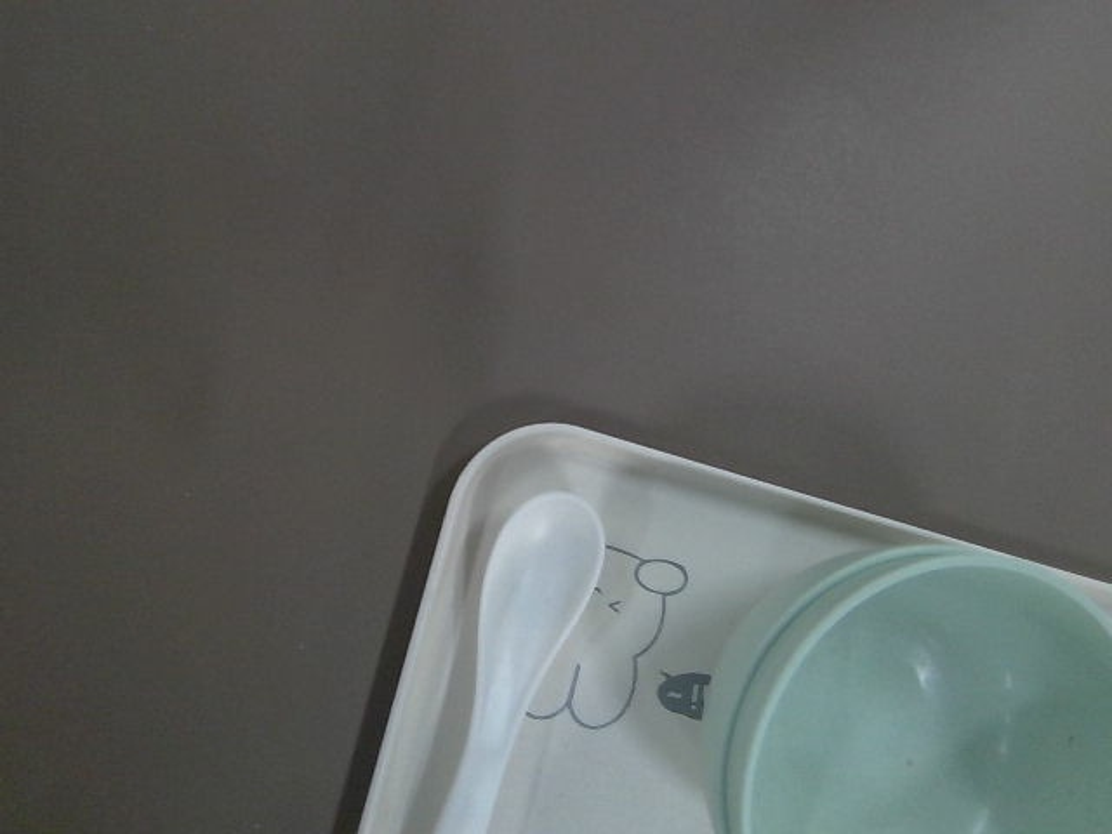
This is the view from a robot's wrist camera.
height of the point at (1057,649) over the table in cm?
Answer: 6.0
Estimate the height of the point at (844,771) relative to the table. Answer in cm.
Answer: 1.9
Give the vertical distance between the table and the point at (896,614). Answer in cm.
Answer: 3.4
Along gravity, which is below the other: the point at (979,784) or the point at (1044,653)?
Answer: point at (979,784)
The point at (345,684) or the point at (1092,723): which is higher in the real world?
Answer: point at (1092,723)
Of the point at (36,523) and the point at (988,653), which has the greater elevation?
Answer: point at (988,653)
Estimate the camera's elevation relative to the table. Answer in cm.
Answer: 27.1
